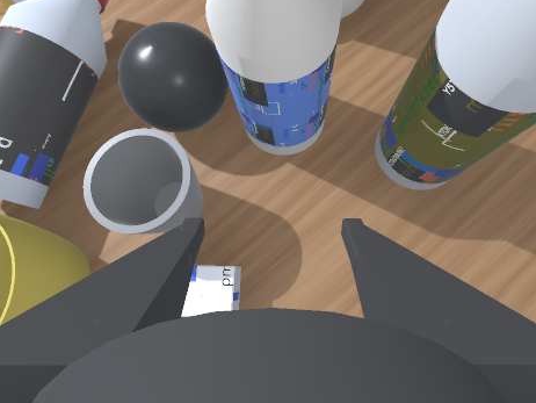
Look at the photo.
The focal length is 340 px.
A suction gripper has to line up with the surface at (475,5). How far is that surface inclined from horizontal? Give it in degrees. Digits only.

67

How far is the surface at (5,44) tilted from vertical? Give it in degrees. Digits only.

90

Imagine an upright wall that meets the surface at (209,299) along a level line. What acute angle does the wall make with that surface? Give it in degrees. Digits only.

90

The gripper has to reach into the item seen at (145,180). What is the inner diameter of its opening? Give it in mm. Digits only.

47

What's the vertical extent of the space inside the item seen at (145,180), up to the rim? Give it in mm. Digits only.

57

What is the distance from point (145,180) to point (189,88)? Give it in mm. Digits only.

65

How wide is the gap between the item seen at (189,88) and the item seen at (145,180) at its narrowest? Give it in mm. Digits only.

15

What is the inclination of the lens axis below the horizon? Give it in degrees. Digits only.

76

